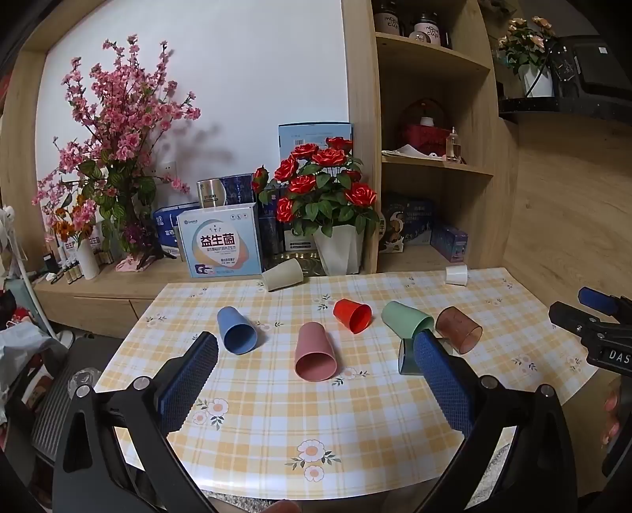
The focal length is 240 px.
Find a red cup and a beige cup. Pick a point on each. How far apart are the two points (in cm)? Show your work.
Red cup: at (354, 314), depth ~ 52.3 cm
Beige cup: at (288, 273), depth ~ 65.9 cm
Offset across the image ~ 18.0 cm
Depth offset = 65.9 - 52.3 = 13.6 cm
Straight-line distance = sqrt(offset across the image**2 + depth offset**2) = sqrt(18.0**2 + 13.6**2) = 22.6 cm
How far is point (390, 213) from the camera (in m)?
0.85
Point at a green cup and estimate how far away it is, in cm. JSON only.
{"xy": [407, 321], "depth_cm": 44.0}
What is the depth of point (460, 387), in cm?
6.7
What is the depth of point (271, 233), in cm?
89.0
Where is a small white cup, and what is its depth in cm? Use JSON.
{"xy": [455, 275], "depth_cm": 62.4}
